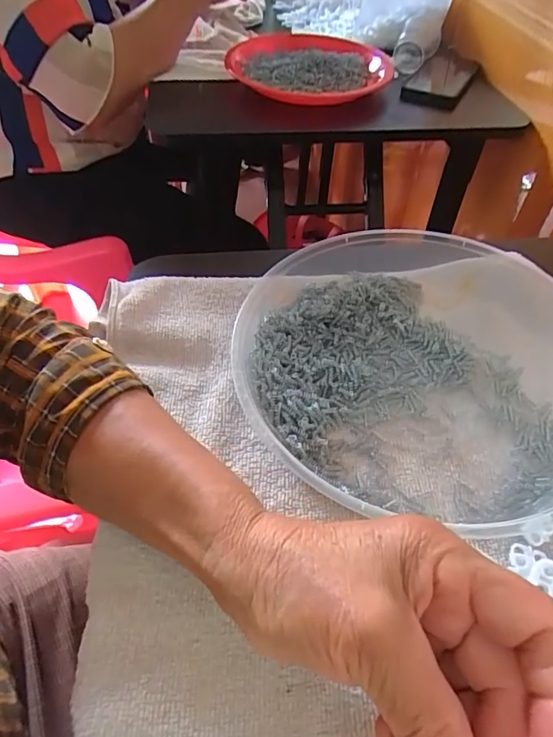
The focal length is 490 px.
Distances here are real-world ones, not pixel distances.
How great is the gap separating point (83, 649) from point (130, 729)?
0.04 metres

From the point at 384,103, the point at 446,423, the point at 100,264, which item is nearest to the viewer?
the point at 446,423

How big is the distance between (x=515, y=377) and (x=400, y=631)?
0.757ft

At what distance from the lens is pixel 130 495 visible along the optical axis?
22.2cm

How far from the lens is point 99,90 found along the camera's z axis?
0.64 m

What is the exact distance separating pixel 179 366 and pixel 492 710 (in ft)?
0.82

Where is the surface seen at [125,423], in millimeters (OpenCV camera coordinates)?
(-73, 27, 235)

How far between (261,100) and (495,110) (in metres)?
0.35

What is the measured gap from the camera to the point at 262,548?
0.18 m

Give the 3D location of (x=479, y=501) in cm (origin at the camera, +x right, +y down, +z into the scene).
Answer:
(11.4, 7.5, 27.4)

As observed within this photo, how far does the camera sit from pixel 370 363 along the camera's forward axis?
0.33m

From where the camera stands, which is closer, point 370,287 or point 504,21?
point 370,287

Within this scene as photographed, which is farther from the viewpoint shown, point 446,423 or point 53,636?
point 53,636

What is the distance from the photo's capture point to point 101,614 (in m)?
0.23

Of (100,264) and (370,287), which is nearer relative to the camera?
(370,287)

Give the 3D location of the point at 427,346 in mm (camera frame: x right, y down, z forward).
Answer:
(106, -16, 343)

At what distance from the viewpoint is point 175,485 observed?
0.689ft

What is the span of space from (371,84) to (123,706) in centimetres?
75.5

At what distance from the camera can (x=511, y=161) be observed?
2.269 ft

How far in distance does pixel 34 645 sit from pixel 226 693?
0.25 m

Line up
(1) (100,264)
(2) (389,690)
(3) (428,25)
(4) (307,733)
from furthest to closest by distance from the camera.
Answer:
(1) (100,264) > (3) (428,25) > (4) (307,733) > (2) (389,690)

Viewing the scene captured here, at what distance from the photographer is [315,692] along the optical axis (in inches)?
8.42

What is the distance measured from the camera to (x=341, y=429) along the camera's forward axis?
30.1 centimetres
